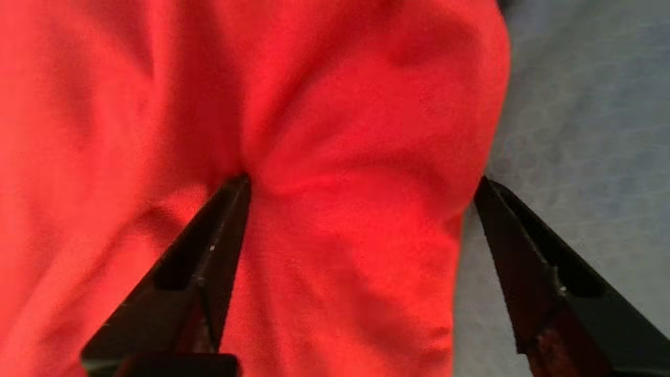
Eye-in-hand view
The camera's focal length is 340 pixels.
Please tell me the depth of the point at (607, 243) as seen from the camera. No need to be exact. 5 in, roughly.
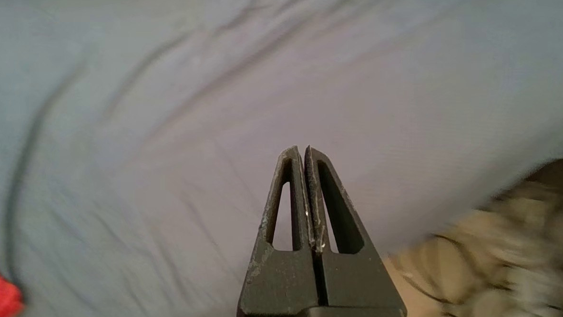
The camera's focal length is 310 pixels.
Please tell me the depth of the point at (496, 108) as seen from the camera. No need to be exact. 18 in, roughly.
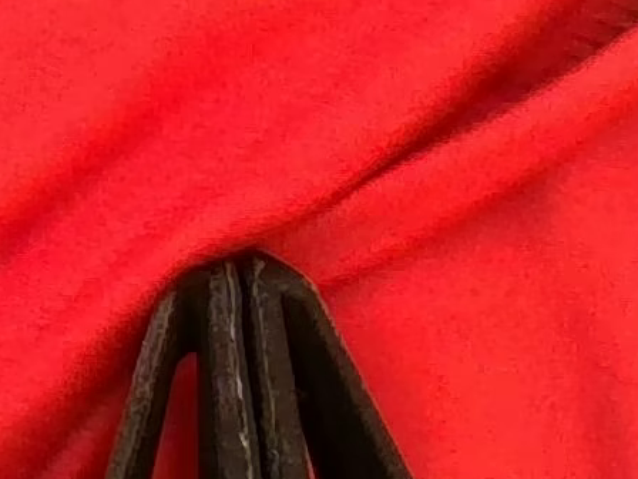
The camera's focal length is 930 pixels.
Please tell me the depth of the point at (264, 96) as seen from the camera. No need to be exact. 5 in, roughly.
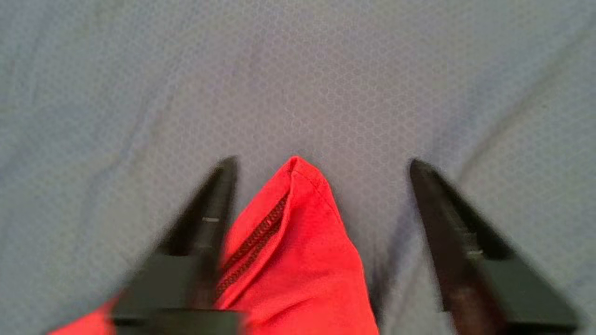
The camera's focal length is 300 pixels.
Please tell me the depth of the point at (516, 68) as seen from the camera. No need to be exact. 10 in, roughly.
